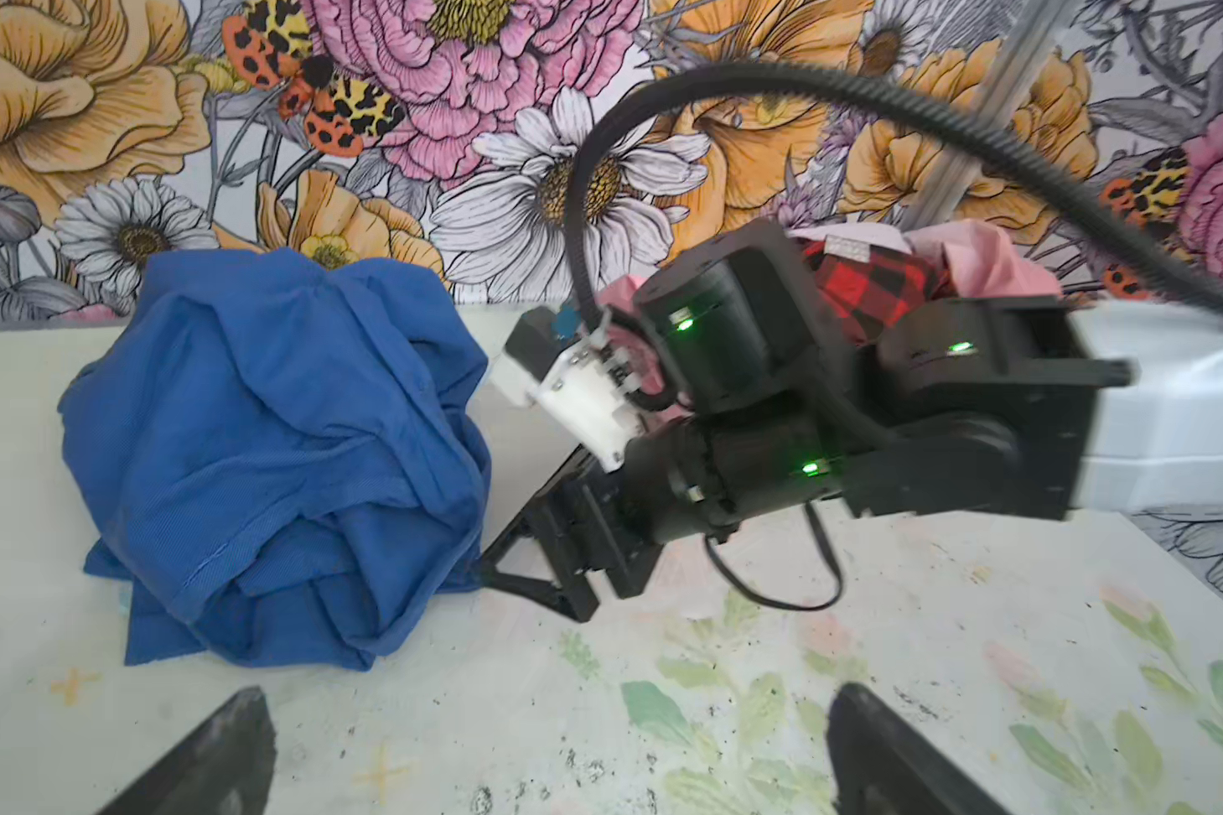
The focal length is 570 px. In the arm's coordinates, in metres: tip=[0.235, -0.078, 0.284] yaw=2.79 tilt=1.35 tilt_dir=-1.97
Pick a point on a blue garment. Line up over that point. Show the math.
Blue garment: at (281, 458)
Going straight down, the gripper lands: below the image
Gap right in the image ~ -0.129 m
Gap up in the image ~ 0.195 m
Image right, in the arm's axes = (cos(yaw), sin(yaw)) = (cos(2.79), sin(2.79)) = (-0.939, 0.344)
Image up, in the arm's axes = (-sin(yaw), cos(yaw)) = (-0.344, -0.939)
Move = gap right * image right + gap up * image up = -0.129 * (-0.939, 0.344) + 0.195 * (-0.344, -0.939) = (0.054, -0.227) m
Target = tip + move = (0.235, -0.078) + (0.054, -0.227) = (0.289, -0.305) m
Length of the move = sqrt(0.054**2 + (-0.227)**2) = 0.233 m
Lined up before moving (within 0.02 m)? 0.233 >= 0.02, so no
